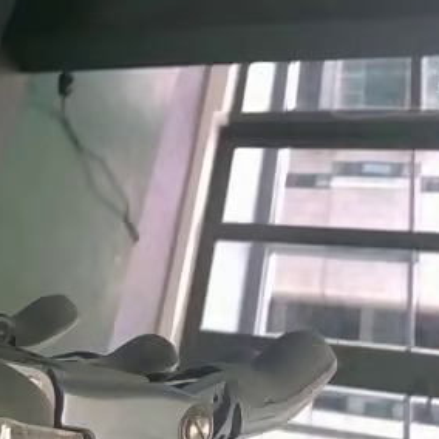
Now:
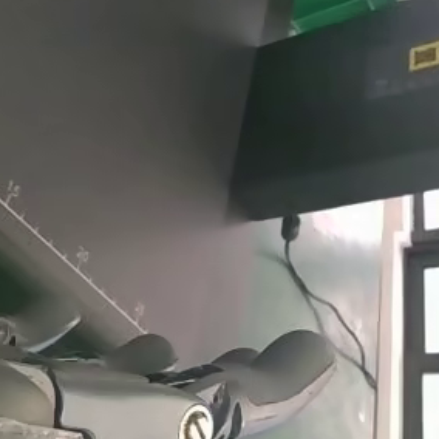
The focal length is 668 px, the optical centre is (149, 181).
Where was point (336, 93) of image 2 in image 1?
out of view
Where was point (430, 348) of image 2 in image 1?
[227, 218]
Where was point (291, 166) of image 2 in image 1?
[56, 27]
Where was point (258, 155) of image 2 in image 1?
[32, 12]
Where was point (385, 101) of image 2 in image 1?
out of view
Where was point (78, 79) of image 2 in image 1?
out of view
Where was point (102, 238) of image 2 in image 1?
out of view
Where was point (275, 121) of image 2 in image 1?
out of view
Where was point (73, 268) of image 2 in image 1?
out of view
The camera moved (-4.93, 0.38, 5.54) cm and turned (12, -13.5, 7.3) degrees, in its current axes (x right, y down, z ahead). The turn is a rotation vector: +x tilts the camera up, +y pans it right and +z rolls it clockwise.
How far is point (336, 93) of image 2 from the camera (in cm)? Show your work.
In image 1: out of view, so can't triangulate
Estimated depth ~ 44.0 cm
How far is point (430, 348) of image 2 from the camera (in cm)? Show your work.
In image 1: (227, 218)
Lens distortion: small
With the camera's turn undone = (227, 218) rotated by (-12, 13.5, -7.3) degrees = (414, 347)
Parallax in x = 414 - 430 = -16 px
Pixels from centre = 414 - 149 = 265 px
Depth = (focal length * move right - pixels from centre * move ahead) / parallax = (668 * (-4.93) - 265 * 5.54) / (-16) = (-3293.24 - 1468.1) / (-16) = -4761.34 / (-16) = 297.6 cm
